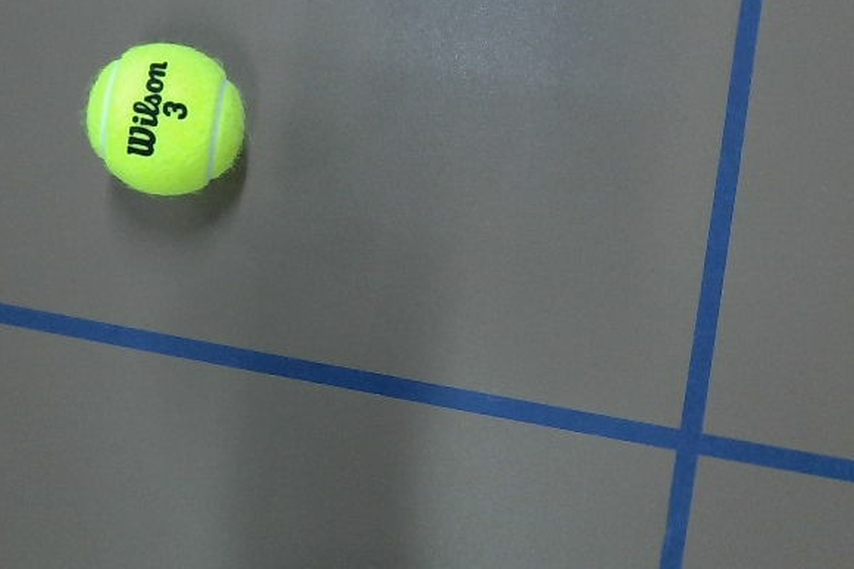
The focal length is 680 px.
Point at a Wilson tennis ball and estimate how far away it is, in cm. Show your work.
Location: (163, 109)
Edge pixels: (87, 119), (243, 119)
Span in pixels = 243 - 87 = 156 px
Physical span: about 6.6 cm
Depth = focal length * physical span / span in pixels = 680 * 6.6 / 156 = 28.8 cm
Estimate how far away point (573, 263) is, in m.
0.331
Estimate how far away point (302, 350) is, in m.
0.336
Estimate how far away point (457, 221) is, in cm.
33.6
